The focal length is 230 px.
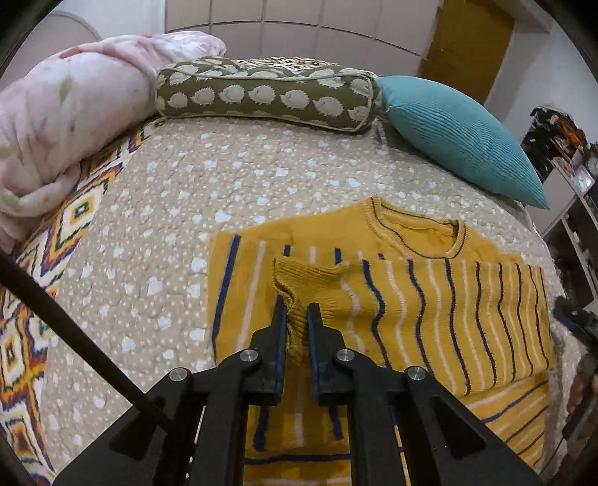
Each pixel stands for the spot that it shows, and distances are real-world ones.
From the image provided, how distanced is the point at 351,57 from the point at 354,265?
195.8 centimetres

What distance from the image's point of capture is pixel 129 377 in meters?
0.124

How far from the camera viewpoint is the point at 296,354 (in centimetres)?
12.0

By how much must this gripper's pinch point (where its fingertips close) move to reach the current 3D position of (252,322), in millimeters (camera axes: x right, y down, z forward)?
(-29, 12, 12)

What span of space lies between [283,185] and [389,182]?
0.506ft

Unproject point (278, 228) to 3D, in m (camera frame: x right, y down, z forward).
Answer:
(-0.017, -0.020, 0.208)

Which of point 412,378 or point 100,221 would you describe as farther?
point 100,221

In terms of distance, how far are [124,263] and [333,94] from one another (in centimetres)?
35.3

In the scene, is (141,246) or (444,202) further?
(444,202)

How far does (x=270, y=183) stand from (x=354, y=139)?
0.632ft

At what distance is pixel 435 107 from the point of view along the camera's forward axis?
25.7 centimetres

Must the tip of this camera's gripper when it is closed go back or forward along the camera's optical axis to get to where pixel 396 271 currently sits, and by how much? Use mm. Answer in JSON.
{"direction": "forward", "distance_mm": 31}

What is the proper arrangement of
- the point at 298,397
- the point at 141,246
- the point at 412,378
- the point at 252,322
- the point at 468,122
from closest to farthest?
the point at 412,378
the point at 298,397
the point at 252,322
the point at 141,246
the point at 468,122

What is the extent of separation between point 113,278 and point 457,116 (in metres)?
0.513

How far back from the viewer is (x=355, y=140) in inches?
13.85

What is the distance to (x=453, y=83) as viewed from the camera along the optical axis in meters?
1.670

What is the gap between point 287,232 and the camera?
0.675 ft

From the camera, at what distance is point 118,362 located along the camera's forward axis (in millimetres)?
128

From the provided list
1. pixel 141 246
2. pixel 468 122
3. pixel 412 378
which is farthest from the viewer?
pixel 468 122

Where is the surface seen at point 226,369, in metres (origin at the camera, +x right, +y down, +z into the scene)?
(-0.025, 0.041, 0.070)

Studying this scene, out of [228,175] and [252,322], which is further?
[228,175]

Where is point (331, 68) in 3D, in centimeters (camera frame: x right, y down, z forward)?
(5.7, -30.4, 29.0)

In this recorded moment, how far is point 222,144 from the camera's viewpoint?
1.008ft

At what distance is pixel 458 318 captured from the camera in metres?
0.153

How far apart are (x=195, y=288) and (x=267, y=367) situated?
12.9cm

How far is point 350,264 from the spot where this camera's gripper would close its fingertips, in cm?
5.2

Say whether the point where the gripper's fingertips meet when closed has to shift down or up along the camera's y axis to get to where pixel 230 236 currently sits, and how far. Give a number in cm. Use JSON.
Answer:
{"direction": "up", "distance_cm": 4.7}
